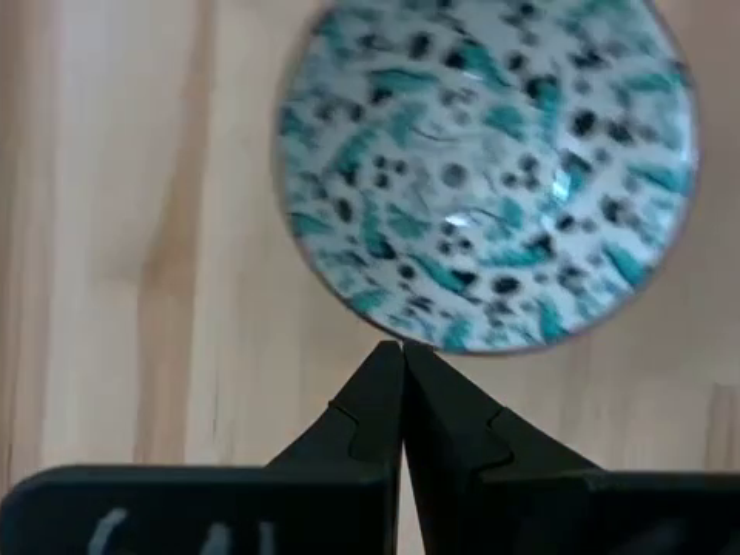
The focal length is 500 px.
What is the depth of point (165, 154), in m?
0.196
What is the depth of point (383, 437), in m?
0.065
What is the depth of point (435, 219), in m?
0.187
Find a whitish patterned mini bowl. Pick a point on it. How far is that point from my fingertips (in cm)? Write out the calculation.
Where the fingertips would meet: at (409, 369), depth: about 11.0 cm
Whitish patterned mini bowl: at (487, 122), depth: about 18.4 cm
Forward = object depth - fingertip depth = 18.4 - 11.0 = 7.4 cm
Right of the fingertips: about 3.6 cm
Down from the fingertips: about -7.8 cm
Total distance = sqrt(forward^2 + right^2 + down^2) = sqrt(7.4^2 + 3.6^2 + (-7.8)^2) = 11.3 cm
